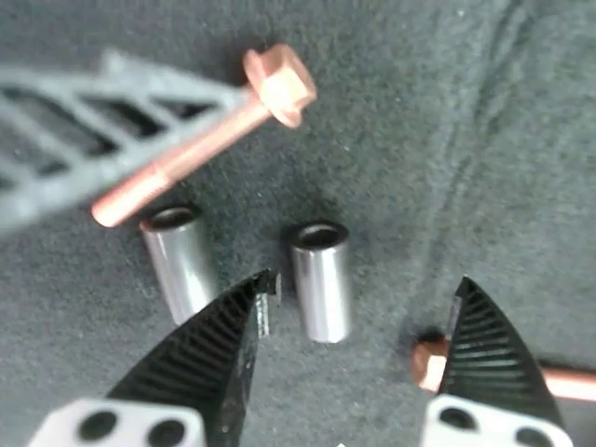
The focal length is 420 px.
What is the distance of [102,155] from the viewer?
0.442 ft

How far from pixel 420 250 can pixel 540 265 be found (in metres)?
0.047

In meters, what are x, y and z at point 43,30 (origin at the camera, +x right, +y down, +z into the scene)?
(-0.070, -0.052, 0.118)

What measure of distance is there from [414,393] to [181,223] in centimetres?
12.7

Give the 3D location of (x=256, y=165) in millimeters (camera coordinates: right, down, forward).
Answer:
(-12, -17, 137)

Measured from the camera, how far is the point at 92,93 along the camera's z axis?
4.97 inches

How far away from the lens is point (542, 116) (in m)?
0.136

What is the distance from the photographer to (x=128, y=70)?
12.4 cm

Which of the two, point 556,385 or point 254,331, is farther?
point 556,385

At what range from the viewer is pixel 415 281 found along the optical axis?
160 millimetres

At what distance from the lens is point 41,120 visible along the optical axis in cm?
12.9

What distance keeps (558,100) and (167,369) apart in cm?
13.7

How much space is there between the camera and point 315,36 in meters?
0.122

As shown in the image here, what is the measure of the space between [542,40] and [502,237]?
66mm

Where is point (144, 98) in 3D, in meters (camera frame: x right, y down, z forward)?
(-0.045, -0.036, 0.127)

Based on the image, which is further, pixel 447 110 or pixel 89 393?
pixel 89 393

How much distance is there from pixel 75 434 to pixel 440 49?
129mm

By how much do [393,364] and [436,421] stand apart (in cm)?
10.8

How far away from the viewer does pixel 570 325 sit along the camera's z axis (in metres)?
0.174

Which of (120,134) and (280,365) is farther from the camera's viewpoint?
(280,365)

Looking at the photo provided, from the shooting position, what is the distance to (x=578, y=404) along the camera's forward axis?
0.194 m
